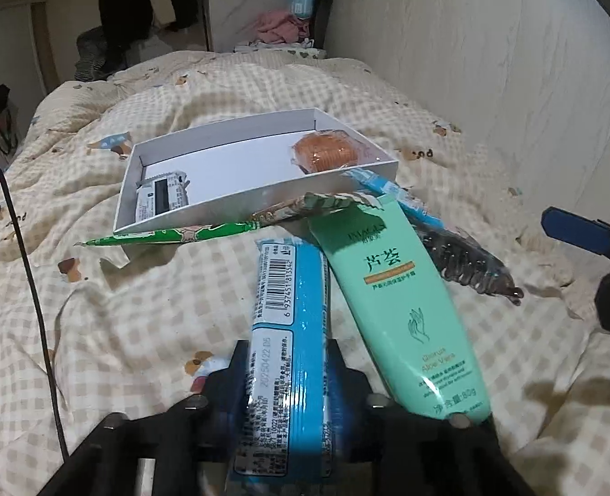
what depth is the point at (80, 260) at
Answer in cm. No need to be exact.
18

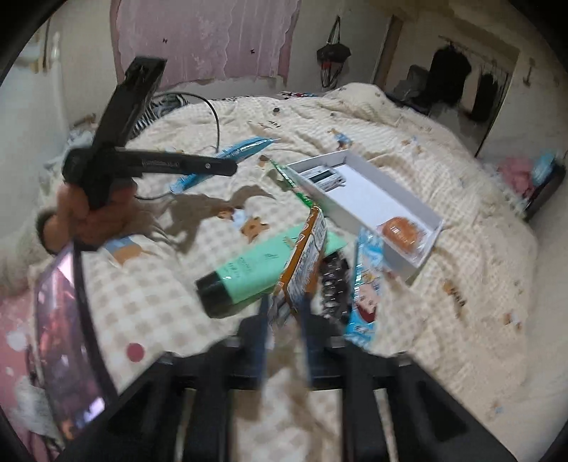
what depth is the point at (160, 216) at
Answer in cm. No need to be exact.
23

